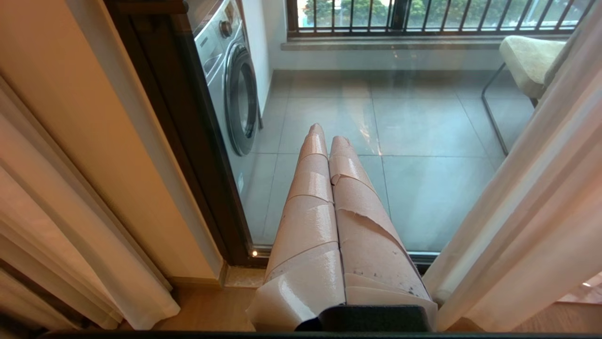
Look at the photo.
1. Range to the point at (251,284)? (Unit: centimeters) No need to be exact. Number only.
118
